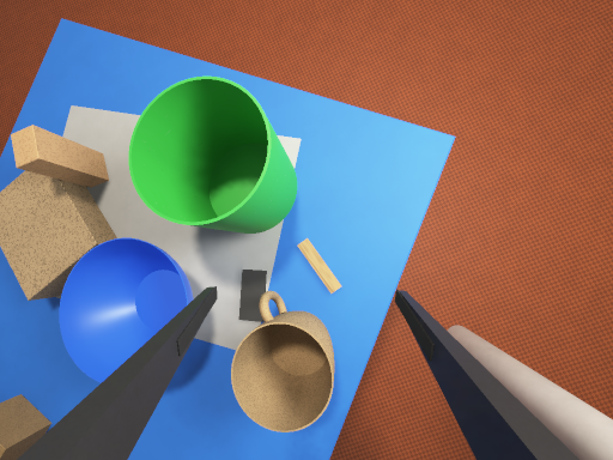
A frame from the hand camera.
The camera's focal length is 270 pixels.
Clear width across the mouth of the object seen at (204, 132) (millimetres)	132 millimeters
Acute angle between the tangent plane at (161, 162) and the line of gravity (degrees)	1 degree
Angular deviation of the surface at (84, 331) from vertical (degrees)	26 degrees
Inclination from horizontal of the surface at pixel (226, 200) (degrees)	0 degrees
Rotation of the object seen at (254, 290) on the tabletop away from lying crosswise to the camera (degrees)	87 degrees
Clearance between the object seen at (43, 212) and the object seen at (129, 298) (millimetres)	34 millimeters
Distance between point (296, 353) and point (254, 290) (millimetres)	97 millimeters
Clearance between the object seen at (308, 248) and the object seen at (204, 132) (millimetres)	40 millimeters
